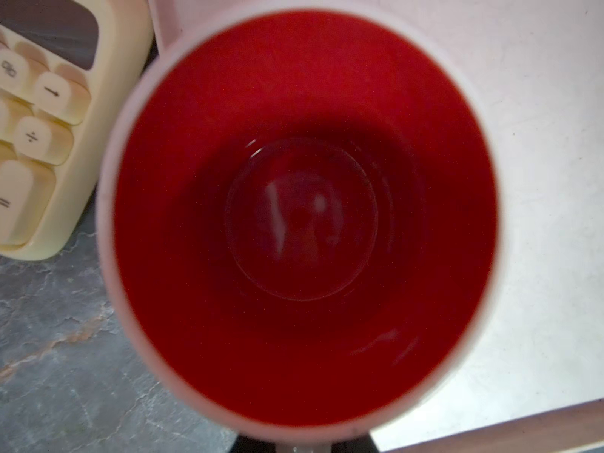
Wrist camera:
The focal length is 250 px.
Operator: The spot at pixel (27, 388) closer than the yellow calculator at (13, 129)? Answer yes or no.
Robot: No
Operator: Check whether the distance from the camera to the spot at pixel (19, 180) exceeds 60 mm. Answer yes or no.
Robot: Yes
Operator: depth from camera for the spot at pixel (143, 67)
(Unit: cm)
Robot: That's 12.3 cm.
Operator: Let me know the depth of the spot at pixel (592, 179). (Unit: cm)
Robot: Maybe 13.6 cm.
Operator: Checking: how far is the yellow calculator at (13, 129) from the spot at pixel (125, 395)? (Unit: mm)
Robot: It comes to 130 mm.
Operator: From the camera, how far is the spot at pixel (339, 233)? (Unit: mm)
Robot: Depth: 127 mm.
